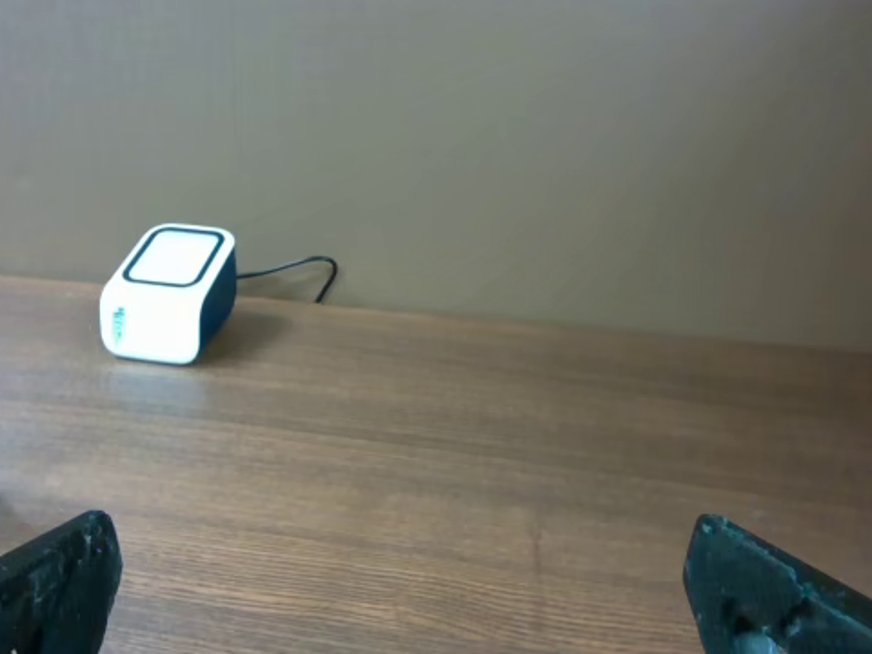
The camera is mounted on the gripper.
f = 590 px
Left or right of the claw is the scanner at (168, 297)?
left

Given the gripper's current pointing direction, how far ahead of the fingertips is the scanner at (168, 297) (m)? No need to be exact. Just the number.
0.38

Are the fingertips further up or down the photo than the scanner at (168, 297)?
down

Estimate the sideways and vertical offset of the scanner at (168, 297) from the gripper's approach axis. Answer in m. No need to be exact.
left 0.20, then down 0.11

